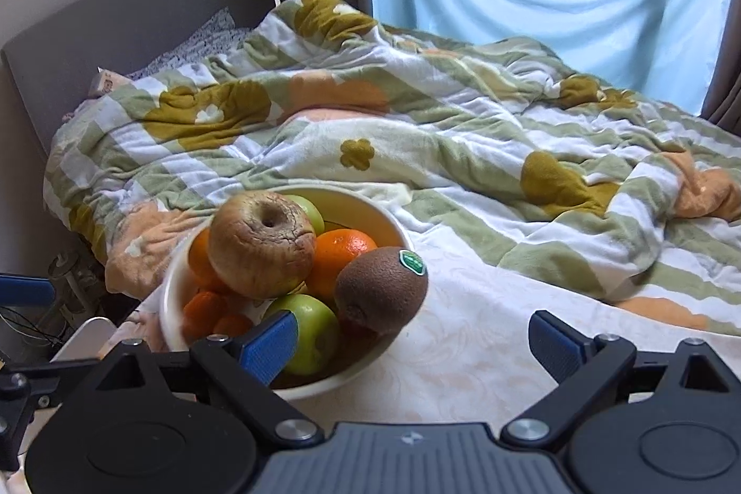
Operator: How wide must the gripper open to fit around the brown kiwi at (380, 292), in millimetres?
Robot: 50 millimetres, roughly.
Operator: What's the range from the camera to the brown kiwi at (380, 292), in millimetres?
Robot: Its depth is about 218 millimetres.
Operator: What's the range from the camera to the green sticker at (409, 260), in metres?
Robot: I'd say 0.230 metres.
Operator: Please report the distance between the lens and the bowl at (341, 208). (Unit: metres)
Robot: The depth is 0.328 metres.
